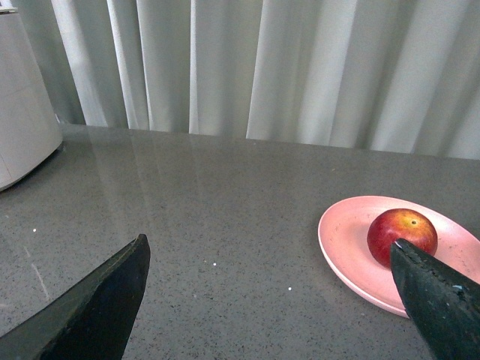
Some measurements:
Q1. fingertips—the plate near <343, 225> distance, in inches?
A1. 15.6 inches

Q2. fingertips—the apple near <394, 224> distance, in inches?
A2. 13.1 inches

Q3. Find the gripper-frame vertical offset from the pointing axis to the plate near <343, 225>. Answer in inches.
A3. down: 8.6 inches

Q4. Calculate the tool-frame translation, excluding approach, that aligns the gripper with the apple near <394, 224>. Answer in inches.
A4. right: 7.3 inches, then down: 6.4 inches

